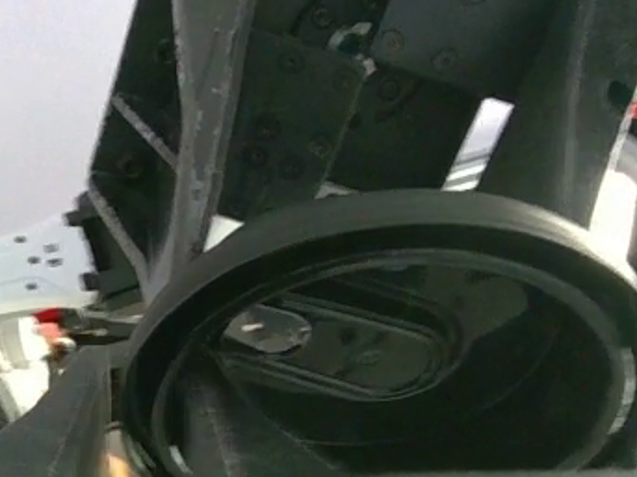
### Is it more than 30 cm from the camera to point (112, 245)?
Yes.

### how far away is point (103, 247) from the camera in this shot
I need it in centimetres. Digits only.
54.4

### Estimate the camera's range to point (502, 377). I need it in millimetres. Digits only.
159

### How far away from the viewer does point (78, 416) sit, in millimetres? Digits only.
98

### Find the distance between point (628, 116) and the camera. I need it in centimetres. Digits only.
19.6

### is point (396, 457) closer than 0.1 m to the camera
No.

